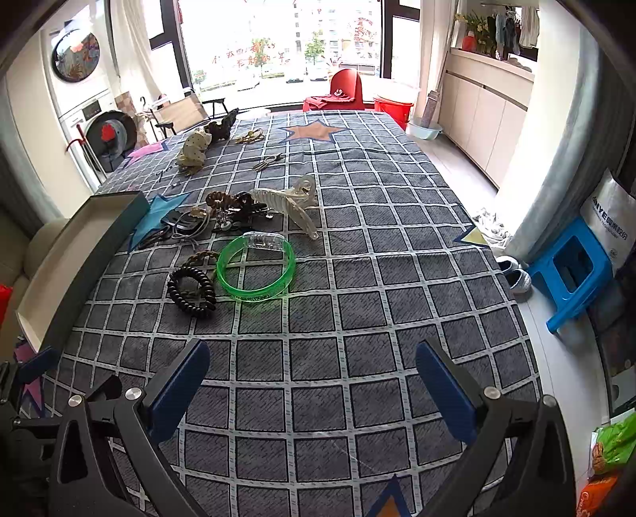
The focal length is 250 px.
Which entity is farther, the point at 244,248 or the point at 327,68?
the point at 327,68

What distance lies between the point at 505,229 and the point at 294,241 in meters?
1.285

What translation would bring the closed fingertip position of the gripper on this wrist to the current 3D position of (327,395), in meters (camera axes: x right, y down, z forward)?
(0.011, 0.053, 0.032)

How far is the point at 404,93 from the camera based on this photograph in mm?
1422

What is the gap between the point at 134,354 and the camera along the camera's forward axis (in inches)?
7.11

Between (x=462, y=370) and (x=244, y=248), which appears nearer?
(x=462, y=370)

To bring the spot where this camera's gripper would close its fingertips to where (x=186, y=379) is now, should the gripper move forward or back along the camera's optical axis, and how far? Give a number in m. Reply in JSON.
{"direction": "back", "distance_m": 0.049}

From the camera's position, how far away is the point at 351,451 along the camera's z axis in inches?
5.29

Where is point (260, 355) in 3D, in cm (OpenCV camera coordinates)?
(-4.0, 6.6, 18.3)

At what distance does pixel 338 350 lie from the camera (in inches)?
7.20

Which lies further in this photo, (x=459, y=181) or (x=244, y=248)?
(x=459, y=181)

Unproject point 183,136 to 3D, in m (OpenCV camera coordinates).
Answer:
(-0.354, -0.376, 0.538)

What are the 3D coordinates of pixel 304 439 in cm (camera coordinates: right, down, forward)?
(-0.4, 11.7, 14.2)

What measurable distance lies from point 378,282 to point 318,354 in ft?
0.282

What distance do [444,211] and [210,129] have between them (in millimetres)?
465

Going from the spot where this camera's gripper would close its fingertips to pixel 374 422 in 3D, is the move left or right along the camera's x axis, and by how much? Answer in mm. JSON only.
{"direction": "right", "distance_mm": 44}

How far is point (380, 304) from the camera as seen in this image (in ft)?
0.674

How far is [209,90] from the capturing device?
5.423 feet

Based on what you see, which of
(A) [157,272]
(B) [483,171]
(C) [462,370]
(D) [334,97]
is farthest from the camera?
(D) [334,97]

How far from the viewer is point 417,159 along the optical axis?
0.360 metres

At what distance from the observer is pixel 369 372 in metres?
0.170

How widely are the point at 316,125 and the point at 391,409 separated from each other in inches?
20.75

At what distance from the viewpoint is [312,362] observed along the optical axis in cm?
17.8

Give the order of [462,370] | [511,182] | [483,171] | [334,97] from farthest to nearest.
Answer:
[334,97] → [483,171] → [511,182] → [462,370]

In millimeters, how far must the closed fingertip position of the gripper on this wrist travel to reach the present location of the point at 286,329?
69

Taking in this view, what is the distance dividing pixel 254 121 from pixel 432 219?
0.497 meters

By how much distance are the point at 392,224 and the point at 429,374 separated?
20.5cm
